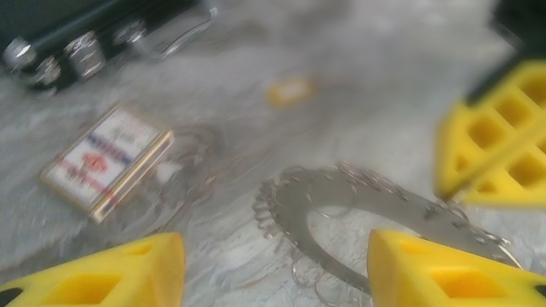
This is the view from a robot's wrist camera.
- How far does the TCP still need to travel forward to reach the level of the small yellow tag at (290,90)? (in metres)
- 0.271 meters
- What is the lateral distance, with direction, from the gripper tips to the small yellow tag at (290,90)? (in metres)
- Right 0.016 meters
